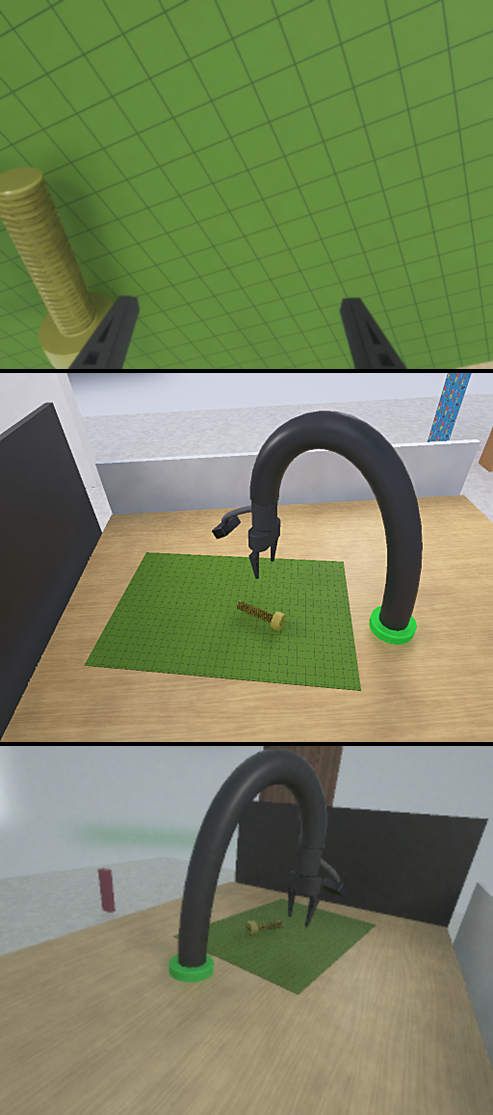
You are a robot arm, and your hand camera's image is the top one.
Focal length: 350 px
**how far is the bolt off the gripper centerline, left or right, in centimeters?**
Should be 8.4 centimeters to the left.

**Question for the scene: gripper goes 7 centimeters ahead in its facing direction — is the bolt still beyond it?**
no

